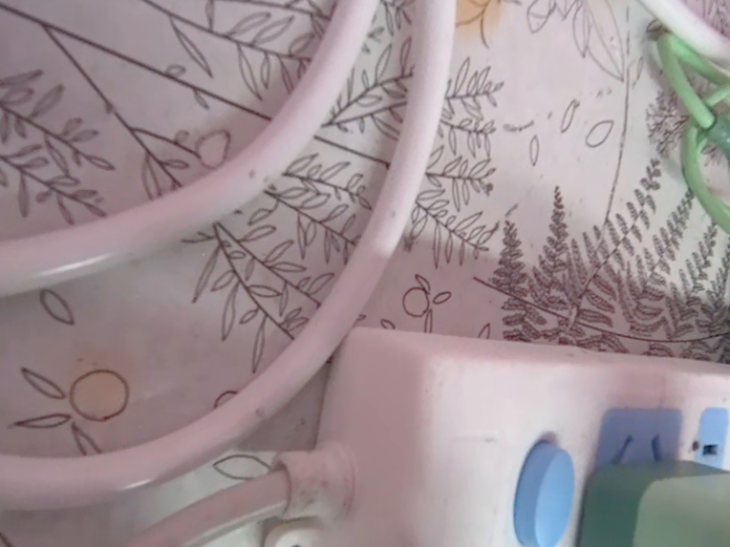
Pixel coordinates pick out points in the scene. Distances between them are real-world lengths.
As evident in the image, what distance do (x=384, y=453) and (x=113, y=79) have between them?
70 millimetres

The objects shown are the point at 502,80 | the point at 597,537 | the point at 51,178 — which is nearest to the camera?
the point at 51,178

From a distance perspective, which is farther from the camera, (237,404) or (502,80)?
(502,80)

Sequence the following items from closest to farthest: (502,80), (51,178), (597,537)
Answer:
(51,178), (597,537), (502,80)

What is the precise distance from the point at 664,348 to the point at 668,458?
0.056 meters

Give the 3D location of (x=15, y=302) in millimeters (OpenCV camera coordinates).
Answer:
(-50, 4, 96)

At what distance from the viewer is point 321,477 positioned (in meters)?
0.109

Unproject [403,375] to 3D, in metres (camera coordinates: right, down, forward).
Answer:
(0.007, 0.017, 0.108)

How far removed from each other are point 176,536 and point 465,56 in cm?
10.5

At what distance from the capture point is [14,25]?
0.311 feet

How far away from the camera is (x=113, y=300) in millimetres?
103

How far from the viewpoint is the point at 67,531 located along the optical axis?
101 millimetres

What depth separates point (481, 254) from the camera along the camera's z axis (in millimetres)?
146

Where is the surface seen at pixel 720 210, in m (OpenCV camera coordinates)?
(0.108, -0.017, 0.189)

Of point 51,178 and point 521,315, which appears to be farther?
point 521,315

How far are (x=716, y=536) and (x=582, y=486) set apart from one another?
26 mm

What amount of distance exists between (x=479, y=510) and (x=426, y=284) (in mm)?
47

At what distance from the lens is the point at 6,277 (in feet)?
0.299

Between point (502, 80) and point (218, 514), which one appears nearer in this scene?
point (218, 514)

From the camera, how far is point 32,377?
0.098 metres

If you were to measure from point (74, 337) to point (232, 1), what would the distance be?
0.186ft

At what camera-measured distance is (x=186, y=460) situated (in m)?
0.105

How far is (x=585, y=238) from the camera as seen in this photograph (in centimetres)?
16.6
